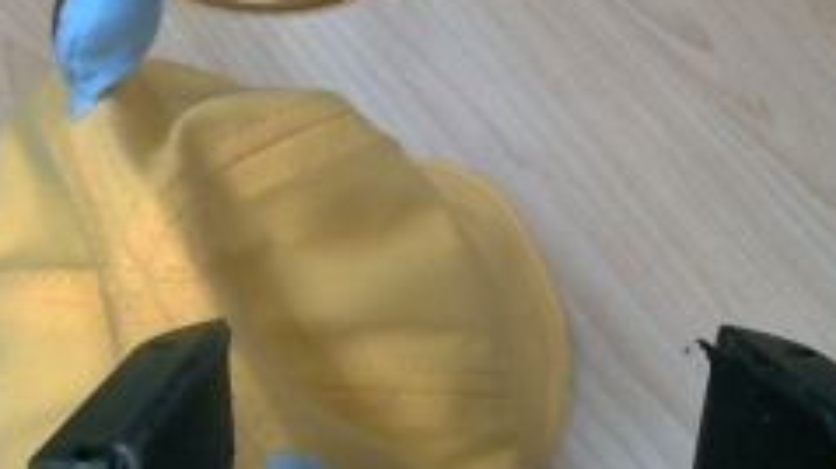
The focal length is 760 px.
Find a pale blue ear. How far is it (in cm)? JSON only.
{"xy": [110, 1], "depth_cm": 13.6}
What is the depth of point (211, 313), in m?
0.13
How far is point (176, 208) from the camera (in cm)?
13.5
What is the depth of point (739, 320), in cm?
28.0
